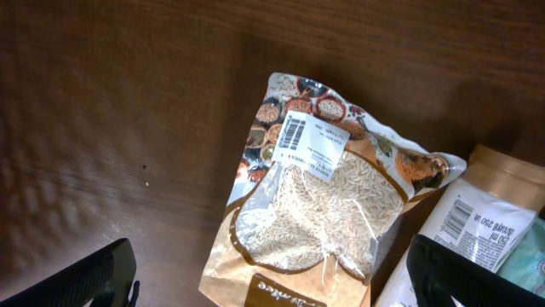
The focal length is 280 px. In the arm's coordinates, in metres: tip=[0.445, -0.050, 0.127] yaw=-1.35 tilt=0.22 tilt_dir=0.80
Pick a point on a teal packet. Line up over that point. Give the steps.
Teal packet: at (523, 268)
Going straight down, the gripper lands at: (291, 157)
Offset right in the picture ≈ 0.175 m
Offset up in the picture ≈ -0.077 m
Picture right, in the arm's axes = (cos(yaw), sin(yaw)) = (cos(-1.35), sin(-1.35)) = (0.219, -0.976)
Picture up, in the arm's axes = (-sin(yaw), cos(yaw)) = (0.976, 0.219)
Move = offset right × picture right + offset up × picture up = 0.175 × (0.219, -0.976) + (-0.077) × (0.976, 0.219) = (-0.037, -0.188) m
Target = tip + move = (0.445, -0.050) + (-0.037, -0.188) = (0.408, -0.238) m
Distance to move = √((-0.037)² + (-0.188)²) = 0.192 m
Lined up already (within 0.02 m)? 0.192 ≥ 0.02, so no
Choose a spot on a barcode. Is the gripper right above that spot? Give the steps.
Barcode: at (456, 218)
Going straight down, the gripper lands at: (291, 157)
Offset right in the picture ≈ 0.115 m
Offset up in the picture ≈ -0.033 m
Picture right, in the arm's axes = (cos(yaw), sin(yaw)) = (cos(-1.35), sin(-1.35)) = (0.219, -0.976)
Picture up, in the arm's axes = (-sin(yaw), cos(yaw)) = (0.976, 0.219)
Move = offset right × picture right + offset up × picture up = 0.115 × (0.219, -0.976) + (-0.033) × (0.976, 0.219) = (-0.007, -0.119) m
Target = tip + move = (0.445, -0.050) + (-0.007, -0.119) = (0.438, -0.169) m
Distance to move = √((-0.007)² + (-0.119)²) = 0.119 m
Lined up (within 0.02 m)? 0.119 ≥ 0.02, so no
